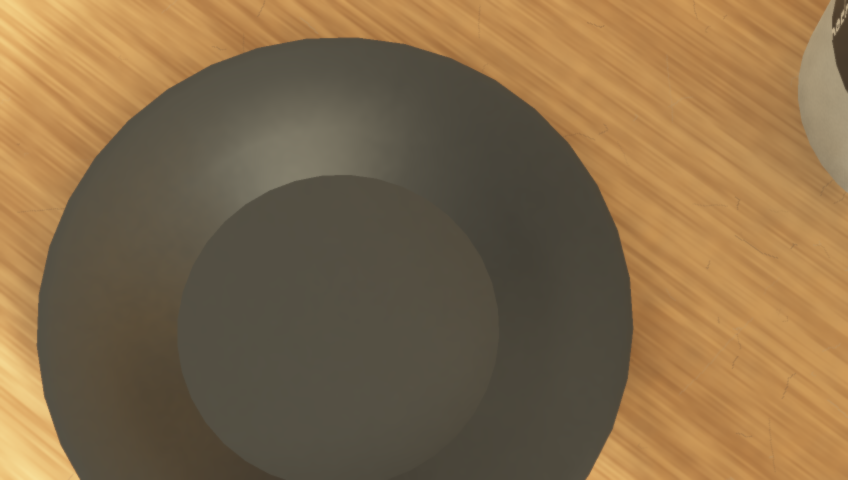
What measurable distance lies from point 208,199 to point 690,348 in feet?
0.434

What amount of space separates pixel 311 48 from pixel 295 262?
0.056 m

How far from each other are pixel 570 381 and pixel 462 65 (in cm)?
8.8

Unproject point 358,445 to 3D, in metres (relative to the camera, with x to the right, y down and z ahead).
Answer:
(-0.017, 0.052, 0.426)

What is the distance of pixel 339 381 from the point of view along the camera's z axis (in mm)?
431

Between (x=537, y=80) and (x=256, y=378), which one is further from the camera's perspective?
(x=537, y=80)

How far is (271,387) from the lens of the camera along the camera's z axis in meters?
0.430

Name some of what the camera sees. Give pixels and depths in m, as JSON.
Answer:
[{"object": "plate", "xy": [335, 281], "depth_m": 0.439}]

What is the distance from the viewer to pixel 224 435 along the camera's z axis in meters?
0.427

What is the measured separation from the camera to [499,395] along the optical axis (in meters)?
0.428

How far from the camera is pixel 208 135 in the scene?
1.443 ft

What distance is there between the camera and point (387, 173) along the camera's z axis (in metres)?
0.446

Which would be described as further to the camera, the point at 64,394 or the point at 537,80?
the point at 537,80

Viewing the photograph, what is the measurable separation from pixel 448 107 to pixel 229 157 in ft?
0.194

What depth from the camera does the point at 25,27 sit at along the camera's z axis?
0.464 metres

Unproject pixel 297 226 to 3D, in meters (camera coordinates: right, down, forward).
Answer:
(-0.033, -0.004, 0.443)

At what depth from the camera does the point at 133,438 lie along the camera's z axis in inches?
16.43
